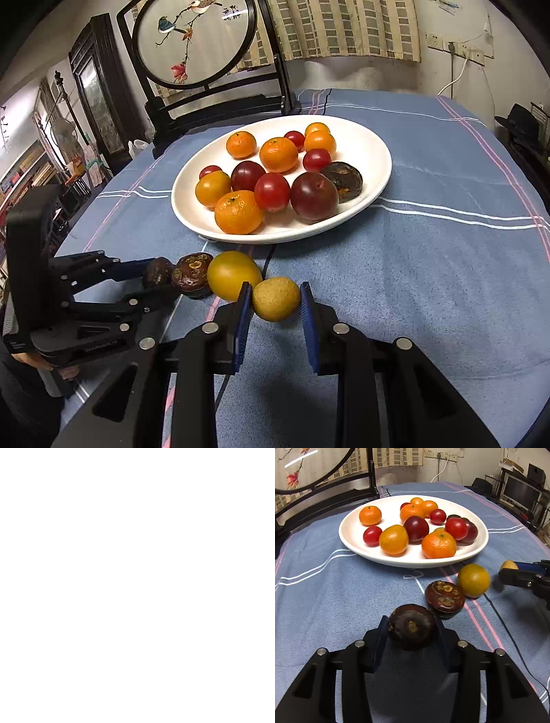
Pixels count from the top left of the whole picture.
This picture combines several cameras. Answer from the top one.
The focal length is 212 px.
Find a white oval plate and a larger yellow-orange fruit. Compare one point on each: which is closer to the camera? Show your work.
White oval plate: at (378, 152), depth ≈ 20.5 cm
Larger yellow-orange fruit: at (234, 274), depth ≈ 13.9 cm
Comparison: 13.9 < 20.5
Closer: larger yellow-orange fruit
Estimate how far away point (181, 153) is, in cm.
39.4
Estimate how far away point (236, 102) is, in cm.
38.4
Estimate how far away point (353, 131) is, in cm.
24.9
